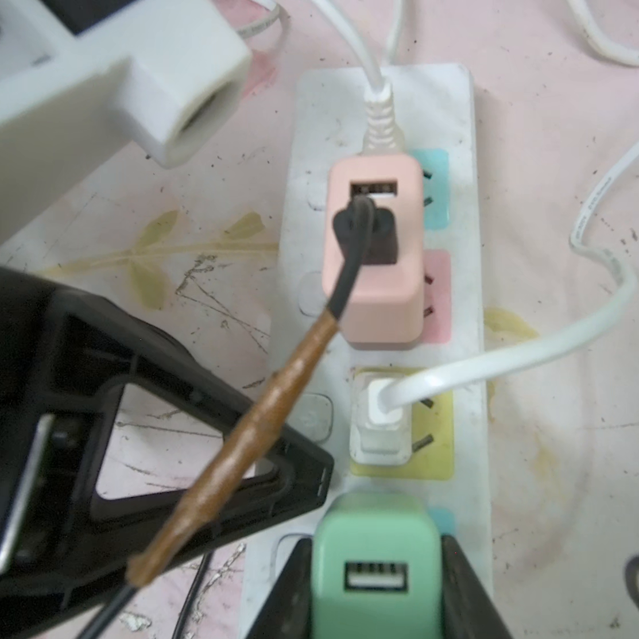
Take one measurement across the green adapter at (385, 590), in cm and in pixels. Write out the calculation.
Real span ≈ 2.6 cm
Edge pixels: (312, 590), (441, 590)
Span in the image = 441 − 312 = 129 px
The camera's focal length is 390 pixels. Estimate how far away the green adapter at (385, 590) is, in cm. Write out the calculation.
Depth = focal length × real span ÷ span in the image = 390 × 2.6 ÷ 129 = 7.9 cm
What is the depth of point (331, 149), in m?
0.159
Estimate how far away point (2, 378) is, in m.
0.070
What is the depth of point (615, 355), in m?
0.157
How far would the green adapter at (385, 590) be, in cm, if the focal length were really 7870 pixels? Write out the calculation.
Depth = focal length × real span ÷ span in the image = 7870 × 2.6 ÷ 129 = 158.6 cm
